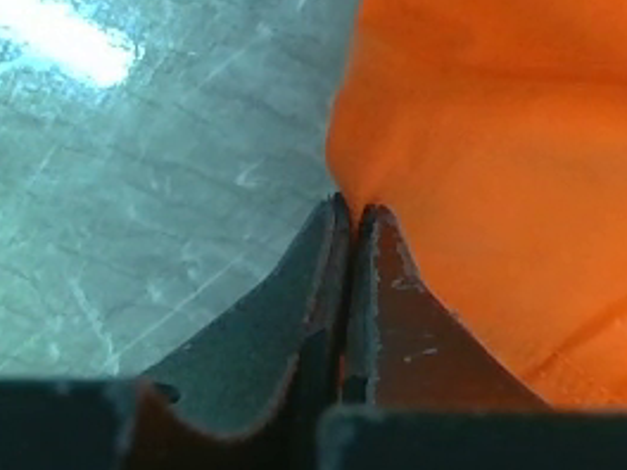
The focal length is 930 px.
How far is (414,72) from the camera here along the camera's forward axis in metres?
0.200

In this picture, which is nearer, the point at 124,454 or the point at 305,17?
the point at 124,454

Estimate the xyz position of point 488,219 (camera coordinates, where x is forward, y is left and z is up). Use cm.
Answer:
(21.0, -4.0, 0.4)

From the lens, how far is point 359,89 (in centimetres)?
20.1

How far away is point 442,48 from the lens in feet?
0.652

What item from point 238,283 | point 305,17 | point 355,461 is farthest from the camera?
point 238,283

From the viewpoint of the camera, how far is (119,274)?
216mm

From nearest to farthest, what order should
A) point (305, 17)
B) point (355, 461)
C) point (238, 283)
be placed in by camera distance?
point (355, 461), point (305, 17), point (238, 283)

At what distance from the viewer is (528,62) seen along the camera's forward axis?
20.0 cm

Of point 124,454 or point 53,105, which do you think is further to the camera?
point 53,105

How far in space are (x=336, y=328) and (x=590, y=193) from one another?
124mm

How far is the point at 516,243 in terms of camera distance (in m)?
0.214

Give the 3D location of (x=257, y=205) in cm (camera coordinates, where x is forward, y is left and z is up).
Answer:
(21.1, 1.2, 0.7)

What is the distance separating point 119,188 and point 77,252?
1.8 centimetres

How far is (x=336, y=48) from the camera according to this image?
19.8 centimetres

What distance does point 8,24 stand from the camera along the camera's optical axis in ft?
0.630

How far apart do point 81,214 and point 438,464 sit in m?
0.185

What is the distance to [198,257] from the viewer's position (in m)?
0.216

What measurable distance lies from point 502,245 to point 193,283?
0.071 m

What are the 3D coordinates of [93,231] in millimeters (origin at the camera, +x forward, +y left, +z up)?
(212, 48, 1)

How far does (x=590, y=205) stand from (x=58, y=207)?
0.119m

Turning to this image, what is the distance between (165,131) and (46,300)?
0.048 m
